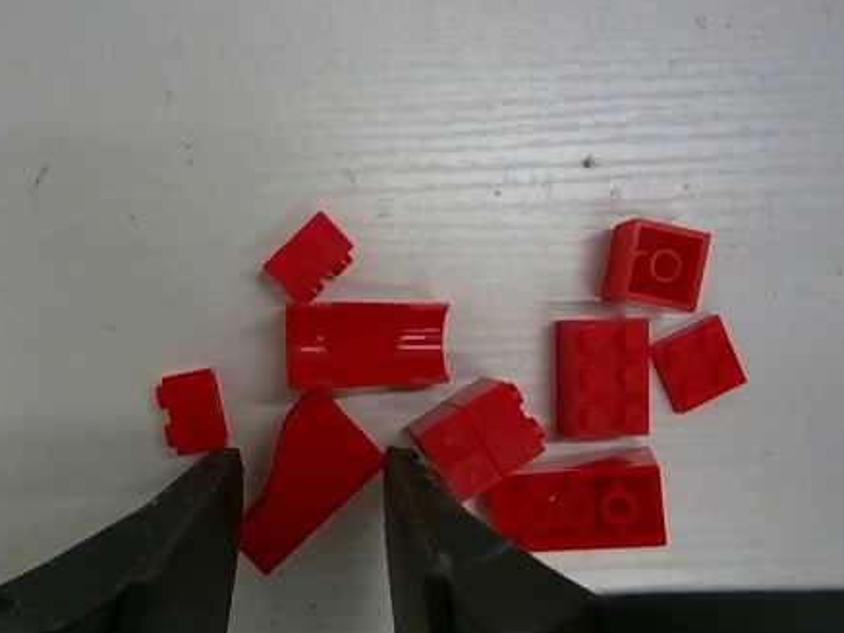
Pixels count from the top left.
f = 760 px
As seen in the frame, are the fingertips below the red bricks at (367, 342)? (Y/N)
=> Y
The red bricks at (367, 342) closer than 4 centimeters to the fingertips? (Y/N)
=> Y
